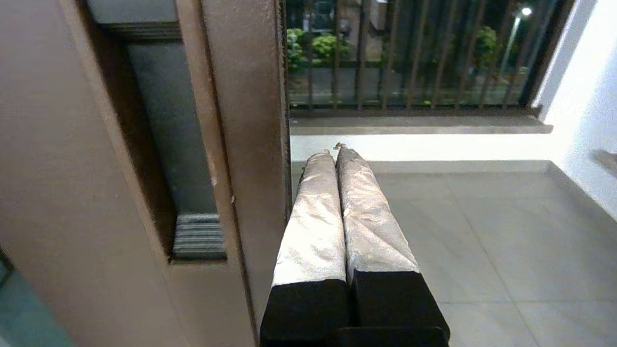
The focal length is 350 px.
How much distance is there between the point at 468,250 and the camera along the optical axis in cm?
134.3

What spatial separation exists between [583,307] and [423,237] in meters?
0.555

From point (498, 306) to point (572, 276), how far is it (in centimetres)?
33.2

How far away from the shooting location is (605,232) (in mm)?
1406

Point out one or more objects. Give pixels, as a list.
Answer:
- recessed slot handle (174,144)

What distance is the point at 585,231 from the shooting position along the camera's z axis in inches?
55.37

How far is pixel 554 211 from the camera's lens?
1.493 meters

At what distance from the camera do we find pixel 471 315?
113.3 cm

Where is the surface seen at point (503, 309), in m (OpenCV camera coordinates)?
(0.657, 0.458, 1.147)

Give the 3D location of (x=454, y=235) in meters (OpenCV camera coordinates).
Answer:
(0.595, 0.252, 1.401)

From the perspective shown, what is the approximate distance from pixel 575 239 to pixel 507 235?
26.4cm

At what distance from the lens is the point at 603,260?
1295 millimetres

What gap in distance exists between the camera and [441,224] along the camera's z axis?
4.767 feet

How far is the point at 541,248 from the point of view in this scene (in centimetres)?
134.1

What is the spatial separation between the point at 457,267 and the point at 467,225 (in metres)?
0.231
